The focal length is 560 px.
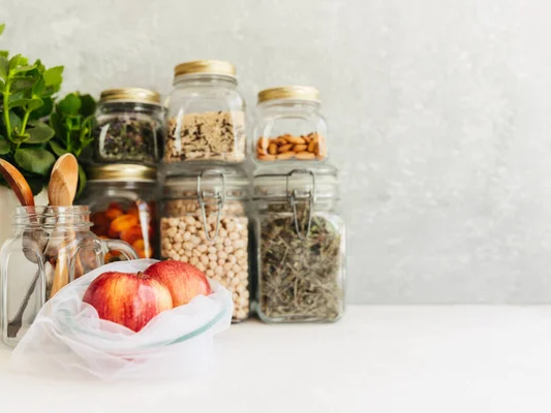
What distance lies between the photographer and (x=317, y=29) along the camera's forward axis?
43.8 inches

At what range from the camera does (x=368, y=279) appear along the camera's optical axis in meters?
1.13

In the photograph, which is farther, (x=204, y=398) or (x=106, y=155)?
(x=106, y=155)

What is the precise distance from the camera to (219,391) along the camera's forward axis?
0.62m

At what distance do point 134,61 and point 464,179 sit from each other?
692 millimetres

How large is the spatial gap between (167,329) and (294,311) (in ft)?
1.01

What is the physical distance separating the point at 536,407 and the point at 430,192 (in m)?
0.58

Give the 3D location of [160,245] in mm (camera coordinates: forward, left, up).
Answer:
(983, 200, -68)

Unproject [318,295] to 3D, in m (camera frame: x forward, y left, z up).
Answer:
(0.94, -0.07, -0.15)

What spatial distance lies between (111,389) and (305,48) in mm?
748

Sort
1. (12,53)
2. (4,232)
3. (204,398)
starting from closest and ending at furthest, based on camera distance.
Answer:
(204,398) < (4,232) < (12,53)

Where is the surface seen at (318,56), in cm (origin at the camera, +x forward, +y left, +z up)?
(111, -9, 30)

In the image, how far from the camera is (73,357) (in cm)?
69

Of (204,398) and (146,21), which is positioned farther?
(146,21)

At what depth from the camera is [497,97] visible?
1.11 meters

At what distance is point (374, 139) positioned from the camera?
1.11m

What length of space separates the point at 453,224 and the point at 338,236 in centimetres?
30

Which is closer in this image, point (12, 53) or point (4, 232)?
point (4, 232)

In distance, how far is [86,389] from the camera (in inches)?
24.8

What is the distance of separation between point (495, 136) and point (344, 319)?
0.47 m

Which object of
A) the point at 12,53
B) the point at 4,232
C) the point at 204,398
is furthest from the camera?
the point at 12,53

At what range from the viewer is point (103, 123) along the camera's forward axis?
992 millimetres

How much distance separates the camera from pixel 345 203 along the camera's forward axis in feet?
3.67
